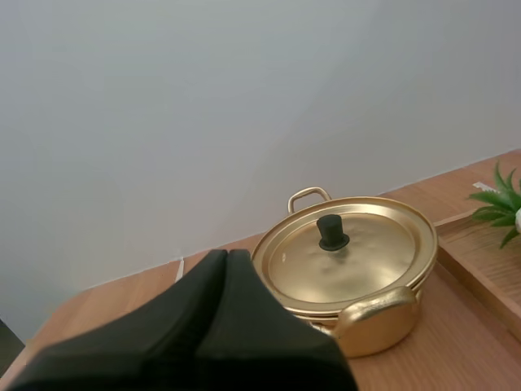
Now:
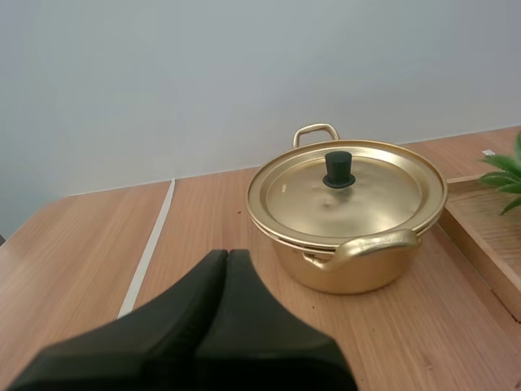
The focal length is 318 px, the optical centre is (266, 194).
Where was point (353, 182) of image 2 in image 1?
[348, 241]
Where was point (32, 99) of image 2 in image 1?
[45, 206]
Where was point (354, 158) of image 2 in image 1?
[346, 216]
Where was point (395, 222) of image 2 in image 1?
[393, 277]
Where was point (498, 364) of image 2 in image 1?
out of view
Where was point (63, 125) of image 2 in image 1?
[74, 224]
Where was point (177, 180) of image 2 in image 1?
[185, 259]
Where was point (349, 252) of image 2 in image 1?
[350, 317]
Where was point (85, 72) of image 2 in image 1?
[90, 174]
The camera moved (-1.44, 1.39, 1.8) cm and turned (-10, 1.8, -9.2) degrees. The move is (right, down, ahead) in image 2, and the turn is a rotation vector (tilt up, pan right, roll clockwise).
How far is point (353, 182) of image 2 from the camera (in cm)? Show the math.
In image 1: (348, 241)
Lens distortion: small
With the camera's turn undone = (348, 241) rotated by (10, -1.8, 9.2) degrees = (332, 197)
Shift in x = 332 - 353 = -21 px
Pixels from centre = 332 - 266 = 66 px
Depth = (focal length · move right - pixels from centre · move ahead) / shift = (318 · (-1.44) - 66 · 1.8) / (-21) = (-457.92 - 118.8) / (-21) = -576.72 / (-21) = 27.5 cm
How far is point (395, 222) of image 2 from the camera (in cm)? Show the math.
In image 1: (393, 277)
Lens distortion: small
With the camera's turn undone = (393, 277) rotated by (10, -1.8, 9.2) degrees = (368, 237)
Shift in x = 368 - 395 = -27 px
Pixels from centre = 368 - 266 = 102 px
Depth = (focal length · move right - pixels from centre · move ahead) / shift = (318 · (-1.44) - 102 · 1.8) / (-27) = (-457.92 - 183.6) / (-27) = -641.52 / (-27) = 23.8 cm
